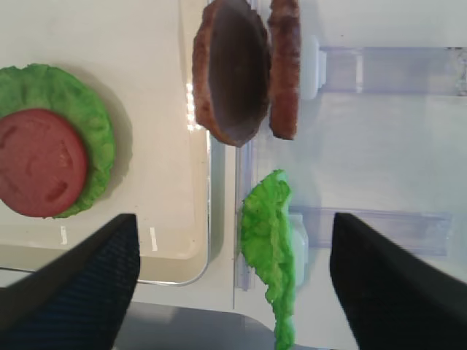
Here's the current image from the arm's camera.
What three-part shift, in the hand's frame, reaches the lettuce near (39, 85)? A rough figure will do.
15 centimetres to the left, 2 centimetres up, 17 centimetres forward
